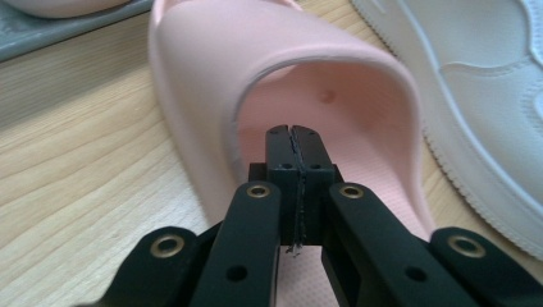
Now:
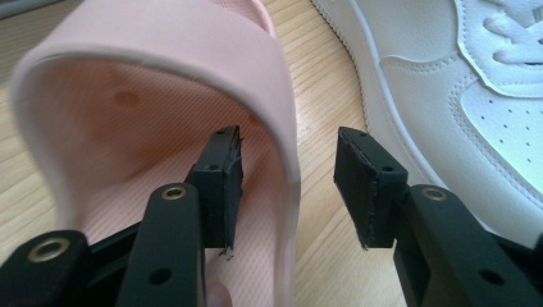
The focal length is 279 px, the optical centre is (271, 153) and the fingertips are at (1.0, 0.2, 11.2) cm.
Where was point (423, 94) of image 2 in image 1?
[491, 97]
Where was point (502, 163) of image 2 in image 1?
out of view
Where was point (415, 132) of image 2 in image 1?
[482, 134]
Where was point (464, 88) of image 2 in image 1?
[537, 91]
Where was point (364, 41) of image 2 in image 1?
[420, 50]
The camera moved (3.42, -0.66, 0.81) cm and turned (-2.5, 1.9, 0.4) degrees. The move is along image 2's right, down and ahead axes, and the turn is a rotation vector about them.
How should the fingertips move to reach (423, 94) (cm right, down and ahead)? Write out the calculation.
Match in image 1: (491, 97)
Lens distortion: small
Without the rotation = (491, 97) rotated by (2.5, -1.9, -0.4) degrees = (478, 84)
Parallax in x = 478 - 423 = 55 px
Pixels from centre = 478 - 271 = 207 px
Depth = (focal length * move right - pixels from centre * move ahead) / parallax = (279 * 3.42 - 207 * 0.81) / 55 = (954.18 - 167.67) / 55 = 786.51 / 55 = 14.3 cm
Right of the camera = (x - centre x) * depth / focal length = (423 - 271) * 14.3 / 279 = 7.8 cm
Down from the camera = (y - centre y) * depth / focal length = (94 - 153) * 14.3 / 279 = -3.0 cm
From the fingertips = (right, down, depth) - fingertips = (7.8, -3.0, 14.3) - (1.0, 0.2, 11.2) = (6.8, -3.2, 3.1) cm
Between the fingers? no
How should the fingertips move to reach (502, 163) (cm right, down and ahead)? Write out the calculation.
Match in image 1: out of view, so can't triangulate
Depth ~ 11.8 cm
Right of the camera = (x - centre x) * depth / focal length = (502 - 271) * 11.8 / 279 = 9.8 cm
Down from the camera = (y - centre y) * depth / focal length = (163 - 153) * 11.8 / 279 = 0.4 cm
From the fingertips = (right, down, depth) - fingertips = (9.8, 0.4, 11.8) - (1.0, 0.2, 11.2) = (8.8, 0.2, 0.6) cm
Between the fingers? no
